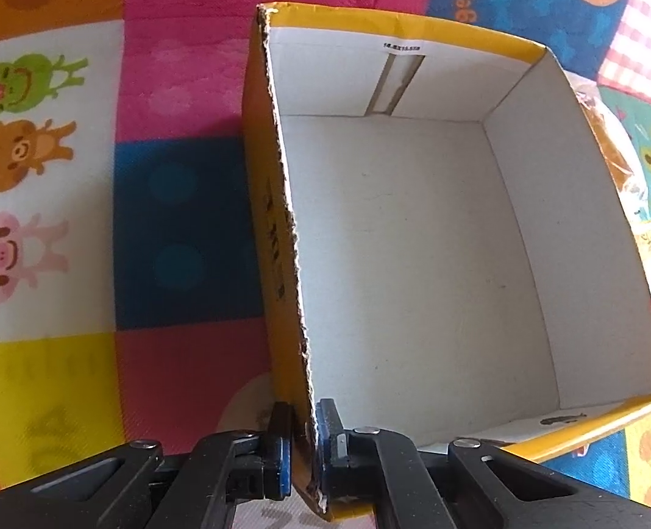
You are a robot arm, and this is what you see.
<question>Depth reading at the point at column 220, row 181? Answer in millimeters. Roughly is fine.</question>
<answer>218</answer>
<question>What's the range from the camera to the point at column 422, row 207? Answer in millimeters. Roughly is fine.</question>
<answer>222</answer>
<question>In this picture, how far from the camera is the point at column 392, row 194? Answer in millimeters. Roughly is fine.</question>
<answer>220</answer>
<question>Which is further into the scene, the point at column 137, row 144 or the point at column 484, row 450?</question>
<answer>point at column 137, row 144</answer>
